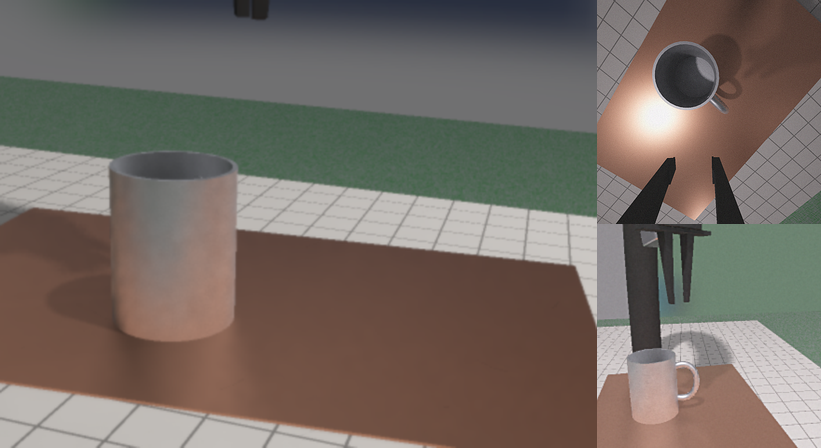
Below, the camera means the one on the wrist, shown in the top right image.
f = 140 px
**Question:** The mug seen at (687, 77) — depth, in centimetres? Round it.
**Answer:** 26 centimetres.

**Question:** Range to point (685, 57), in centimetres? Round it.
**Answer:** 24 centimetres.

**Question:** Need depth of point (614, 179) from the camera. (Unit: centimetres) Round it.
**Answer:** 31 centimetres.

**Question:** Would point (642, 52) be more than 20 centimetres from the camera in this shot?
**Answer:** Yes.

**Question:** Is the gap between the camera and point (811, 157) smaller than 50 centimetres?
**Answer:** Yes.

